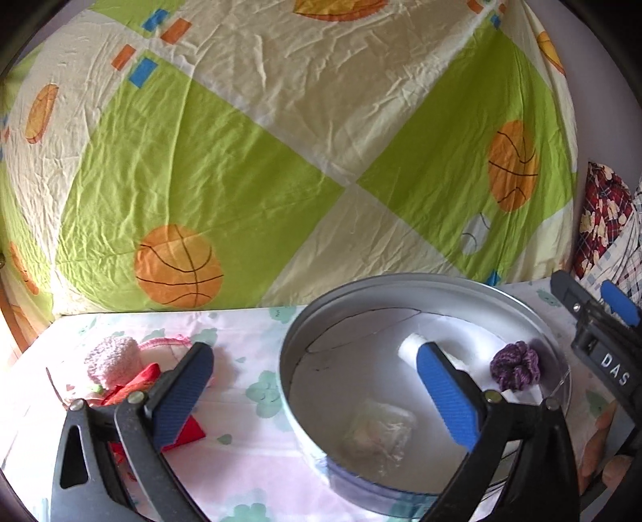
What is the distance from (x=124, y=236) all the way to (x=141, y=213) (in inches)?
1.94

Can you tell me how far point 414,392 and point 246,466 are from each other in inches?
6.54

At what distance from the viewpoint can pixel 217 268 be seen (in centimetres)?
32.3

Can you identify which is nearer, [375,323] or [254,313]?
[375,323]

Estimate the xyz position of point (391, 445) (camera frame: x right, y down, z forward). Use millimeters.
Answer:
(61, 133, 151)

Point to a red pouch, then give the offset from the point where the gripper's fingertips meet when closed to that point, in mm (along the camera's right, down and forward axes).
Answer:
[141,379], offset (-158, 61, 38)

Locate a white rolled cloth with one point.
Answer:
(412,345)

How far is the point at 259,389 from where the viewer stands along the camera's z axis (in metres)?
0.230

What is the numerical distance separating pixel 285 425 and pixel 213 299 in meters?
0.233

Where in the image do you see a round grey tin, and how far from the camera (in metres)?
(401, 282), 0.300 metres

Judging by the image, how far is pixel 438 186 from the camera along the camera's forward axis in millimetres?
303

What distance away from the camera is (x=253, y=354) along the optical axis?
280mm

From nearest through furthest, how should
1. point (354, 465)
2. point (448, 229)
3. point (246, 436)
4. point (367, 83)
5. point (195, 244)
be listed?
point (354, 465)
point (246, 436)
point (367, 83)
point (195, 244)
point (448, 229)

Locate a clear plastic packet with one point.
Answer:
(380,431)

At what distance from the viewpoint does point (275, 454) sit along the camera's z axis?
0.161 m

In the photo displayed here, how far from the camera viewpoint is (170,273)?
31.2cm

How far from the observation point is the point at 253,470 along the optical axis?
146mm

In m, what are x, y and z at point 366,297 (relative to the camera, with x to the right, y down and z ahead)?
(0.066, 0.029, 0.301)

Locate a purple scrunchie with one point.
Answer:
[516, 366]

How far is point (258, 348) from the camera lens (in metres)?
0.290

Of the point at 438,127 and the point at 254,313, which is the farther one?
the point at 254,313

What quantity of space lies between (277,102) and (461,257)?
348 mm
